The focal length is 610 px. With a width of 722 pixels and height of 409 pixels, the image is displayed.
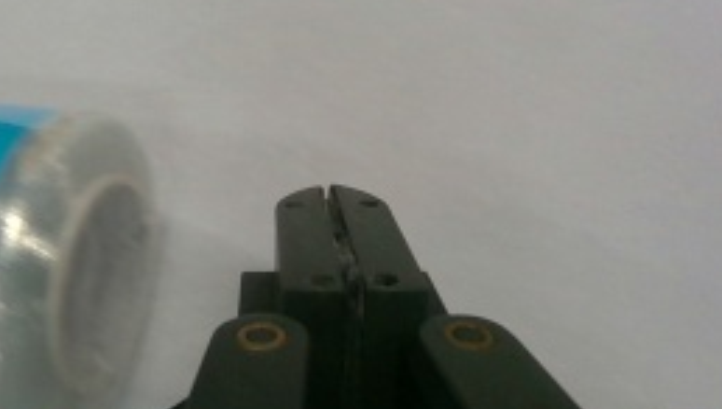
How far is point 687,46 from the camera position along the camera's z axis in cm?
15.9

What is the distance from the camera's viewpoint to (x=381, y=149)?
150 millimetres

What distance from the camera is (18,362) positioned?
87 millimetres

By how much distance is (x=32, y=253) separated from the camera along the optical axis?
0.087 metres

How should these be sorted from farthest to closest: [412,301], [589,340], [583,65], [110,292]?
[583,65], [589,340], [110,292], [412,301]

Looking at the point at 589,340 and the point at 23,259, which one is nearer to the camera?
the point at 23,259

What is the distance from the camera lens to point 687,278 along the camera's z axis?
142mm

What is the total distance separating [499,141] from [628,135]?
29 mm

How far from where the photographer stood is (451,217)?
0.145 meters

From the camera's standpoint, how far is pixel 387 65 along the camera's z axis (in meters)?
0.157

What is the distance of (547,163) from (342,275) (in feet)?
0.271

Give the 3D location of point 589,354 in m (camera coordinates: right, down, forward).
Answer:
(0.047, 0.032, 0.136)

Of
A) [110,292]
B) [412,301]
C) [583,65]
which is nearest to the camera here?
[412,301]

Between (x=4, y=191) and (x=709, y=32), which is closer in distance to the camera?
(x=4, y=191)

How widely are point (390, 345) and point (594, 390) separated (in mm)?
74

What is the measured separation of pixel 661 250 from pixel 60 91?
0.499ft

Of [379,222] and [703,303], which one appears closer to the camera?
[379,222]

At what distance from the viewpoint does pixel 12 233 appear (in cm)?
8.6

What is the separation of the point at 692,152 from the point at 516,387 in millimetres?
108

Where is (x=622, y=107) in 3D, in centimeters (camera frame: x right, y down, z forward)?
(6.1, -2.3, 15.4)

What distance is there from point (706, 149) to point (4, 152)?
14.8 centimetres

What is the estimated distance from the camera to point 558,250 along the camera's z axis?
0.468ft

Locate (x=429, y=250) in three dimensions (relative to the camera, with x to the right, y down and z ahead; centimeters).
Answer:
(1.5, 1.1, 14.2)
